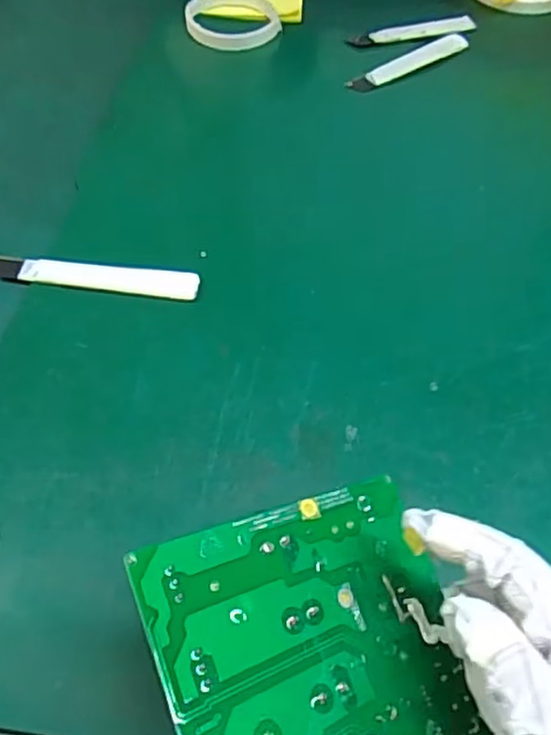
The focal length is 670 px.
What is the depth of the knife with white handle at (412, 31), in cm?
66.5
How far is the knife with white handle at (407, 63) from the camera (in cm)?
63.3
